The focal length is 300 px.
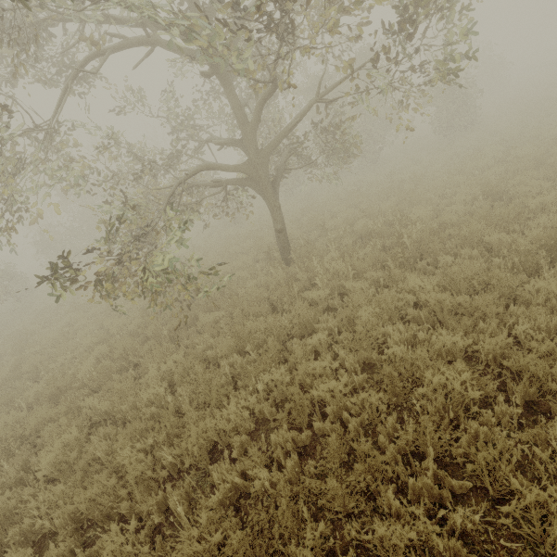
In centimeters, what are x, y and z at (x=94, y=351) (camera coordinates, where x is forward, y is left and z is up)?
(797, 501, -199)

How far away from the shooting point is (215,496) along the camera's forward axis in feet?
12.0

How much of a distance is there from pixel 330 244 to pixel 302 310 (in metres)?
3.17

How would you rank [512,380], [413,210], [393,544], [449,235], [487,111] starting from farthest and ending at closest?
[487,111], [413,210], [449,235], [512,380], [393,544]

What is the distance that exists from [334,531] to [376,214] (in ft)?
28.8

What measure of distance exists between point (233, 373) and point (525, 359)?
4497mm

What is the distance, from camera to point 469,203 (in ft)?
28.7

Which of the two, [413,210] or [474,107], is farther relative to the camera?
[474,107]

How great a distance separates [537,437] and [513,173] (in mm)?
9779

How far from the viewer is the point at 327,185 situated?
56.1 feet

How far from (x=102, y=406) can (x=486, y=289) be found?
300 inches

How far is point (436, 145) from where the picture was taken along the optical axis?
56.3 feet

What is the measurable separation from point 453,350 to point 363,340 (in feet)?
4.31

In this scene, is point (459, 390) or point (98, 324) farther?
point (98, 324)

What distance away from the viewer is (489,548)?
2.72 metres

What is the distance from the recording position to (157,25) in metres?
6.77

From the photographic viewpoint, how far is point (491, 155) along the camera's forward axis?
11144 mm

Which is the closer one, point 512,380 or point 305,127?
point 512,380

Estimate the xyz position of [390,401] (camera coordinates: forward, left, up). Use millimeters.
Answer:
(4051, -1506, -1659)

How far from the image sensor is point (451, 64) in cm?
2783

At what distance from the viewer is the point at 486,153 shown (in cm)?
1161

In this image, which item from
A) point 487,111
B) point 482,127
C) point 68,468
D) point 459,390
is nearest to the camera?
point 459,390

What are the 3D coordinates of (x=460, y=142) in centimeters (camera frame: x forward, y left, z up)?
(1511, -913, 687)
